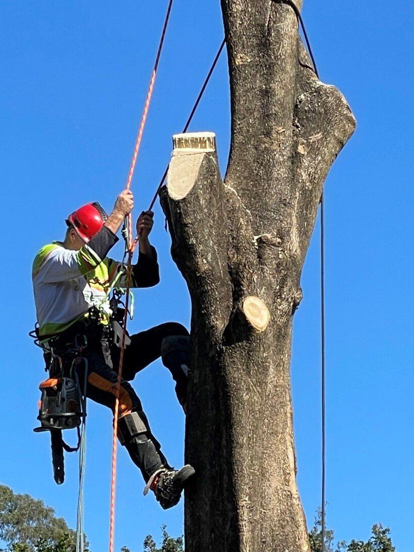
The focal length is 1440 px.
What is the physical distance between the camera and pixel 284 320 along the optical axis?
5791 millimetres

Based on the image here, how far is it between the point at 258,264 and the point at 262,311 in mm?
226

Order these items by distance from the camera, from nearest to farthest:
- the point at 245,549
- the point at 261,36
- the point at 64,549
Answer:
1. the point at 245,549
2. the point at 261,36
3. the point at 64,549

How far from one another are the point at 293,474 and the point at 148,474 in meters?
1.46

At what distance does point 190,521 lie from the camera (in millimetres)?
5847

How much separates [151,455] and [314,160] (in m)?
1.76

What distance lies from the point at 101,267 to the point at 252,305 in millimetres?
2016

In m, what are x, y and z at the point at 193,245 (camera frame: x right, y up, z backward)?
(-0.05, 0.12, -5.73)

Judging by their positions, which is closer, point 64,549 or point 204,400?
point 204,400

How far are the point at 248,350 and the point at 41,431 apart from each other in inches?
103

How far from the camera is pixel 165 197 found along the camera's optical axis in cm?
575

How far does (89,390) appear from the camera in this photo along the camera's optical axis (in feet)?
25.3

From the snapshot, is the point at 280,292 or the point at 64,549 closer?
the point at 280,292

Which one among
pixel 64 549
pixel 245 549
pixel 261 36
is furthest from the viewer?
pixel 64 549

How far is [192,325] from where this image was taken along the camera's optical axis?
5916mm

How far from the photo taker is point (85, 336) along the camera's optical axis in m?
7.67

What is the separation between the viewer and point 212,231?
18.9 feet

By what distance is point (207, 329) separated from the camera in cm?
577

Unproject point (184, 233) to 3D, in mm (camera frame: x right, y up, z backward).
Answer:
(-91, 169, -5723)

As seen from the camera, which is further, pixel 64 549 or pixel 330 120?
pixel 64 549

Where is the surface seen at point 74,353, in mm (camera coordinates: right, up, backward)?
(-716, -417, -7713)

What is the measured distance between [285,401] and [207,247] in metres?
0.69

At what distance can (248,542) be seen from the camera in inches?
213
